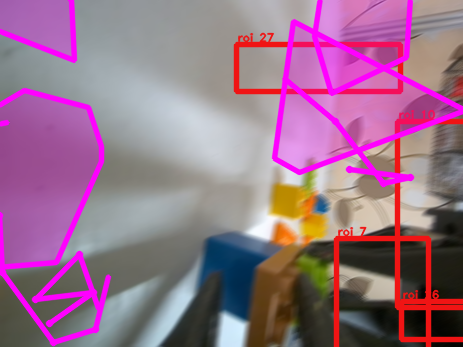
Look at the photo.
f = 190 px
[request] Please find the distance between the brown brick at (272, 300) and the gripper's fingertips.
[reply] 2.8cm.
